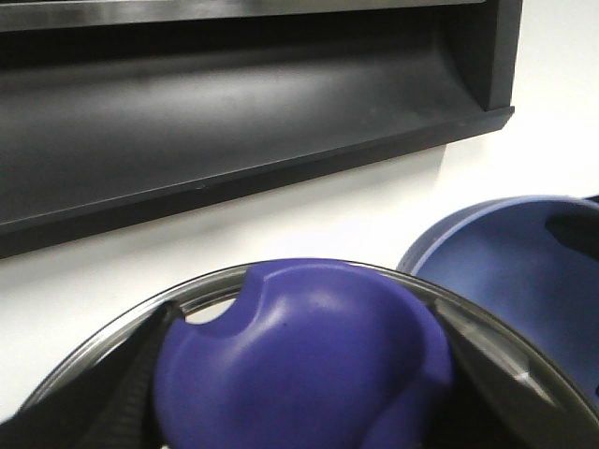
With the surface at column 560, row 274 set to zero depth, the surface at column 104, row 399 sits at -8.0 inches.
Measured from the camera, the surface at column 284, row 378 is 3.6 inches away.
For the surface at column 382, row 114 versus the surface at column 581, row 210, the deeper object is the surface at column 382, row 114.
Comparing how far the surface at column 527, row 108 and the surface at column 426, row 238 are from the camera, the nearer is the surface at column 426, row 238.
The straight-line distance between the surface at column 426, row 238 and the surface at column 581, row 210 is 3.1 inches.
